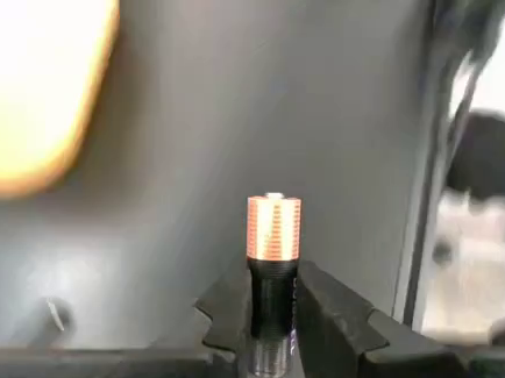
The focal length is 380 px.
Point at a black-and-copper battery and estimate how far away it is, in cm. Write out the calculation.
Position in the image: (274, 209)
Endpoints: (267, 376), (274, 193)
Apparent size = √((274 - 267)² + (376 - 193)²) = 183 px
True size ≈ 4.7 cm
Depth = focal length · true size / apparent size = 380 · 4.7 / 183 = 9.8 cm
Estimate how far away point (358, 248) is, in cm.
24.4
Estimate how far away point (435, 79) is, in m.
0.251
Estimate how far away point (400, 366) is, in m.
0.047
